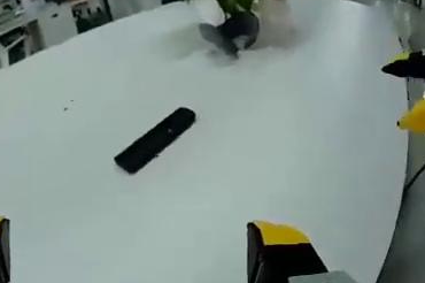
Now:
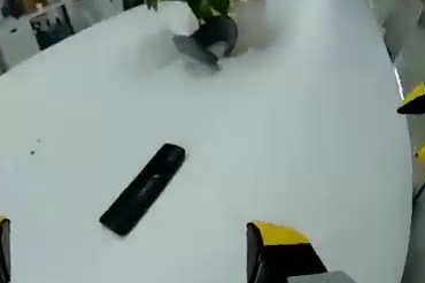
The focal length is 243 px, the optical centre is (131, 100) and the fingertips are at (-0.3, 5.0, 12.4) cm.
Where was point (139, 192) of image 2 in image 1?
[151, 142]
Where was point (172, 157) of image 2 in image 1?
[184, 118]
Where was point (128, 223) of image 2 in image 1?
[138, 163]
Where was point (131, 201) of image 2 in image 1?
[142, 148]
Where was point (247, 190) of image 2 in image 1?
[247, 162]
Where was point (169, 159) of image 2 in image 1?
[181, 120]
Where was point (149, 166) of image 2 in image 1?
[163, 123]
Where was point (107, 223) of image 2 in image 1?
[119, 162]
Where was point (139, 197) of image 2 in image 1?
[150, 145]
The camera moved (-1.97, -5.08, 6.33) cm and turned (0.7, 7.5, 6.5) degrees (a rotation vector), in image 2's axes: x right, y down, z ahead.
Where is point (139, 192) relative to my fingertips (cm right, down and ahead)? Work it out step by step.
In image 1: (151, 142)
Lens distortion: too large to triangulate
Estimated depth ~ 29.0 cm
Right of the camera ~ 0.9 cm
Down from the camera ~ 11.6 cm
Offset = (right, down, depth) - fingertips = (0.9, 11.6, 29.0) - (-0.3, 5.0, 12.4) = (1.2, 6.6, 16.6) cm
Would closing now pinch that exact spot? no
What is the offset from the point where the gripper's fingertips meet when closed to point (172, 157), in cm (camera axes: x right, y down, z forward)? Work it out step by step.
In image 1: (184, 118)
Lens distortion: small
Without the rotation = (184, 118) rotated by (-0.7, -7.5, -6.5) degrees = (153, 116)
Shift in y = 116 - 157 = -41 px
Pixels from centre = 116 - 100 = 16 px
Depth = (focal length * move down - pixels from centre * move ahead) / shift = (243 * (-5.08) - 16 * 6.33) / (-41) = (-1234.44 - 101.28) / (-41) = -1335.72 / (-41) = 32.6 cm
Right of the camera ~ 5.6 cm
Down from the camera ~ 7.7 cm
Offset = (right, down, depth) - fingertips = (5.6, 7.7, 32.6) - (-0.3, 5.0, 12.4) = (5.9, 2.7, 20.2) cm
Would closing now pinch that exact spot? no
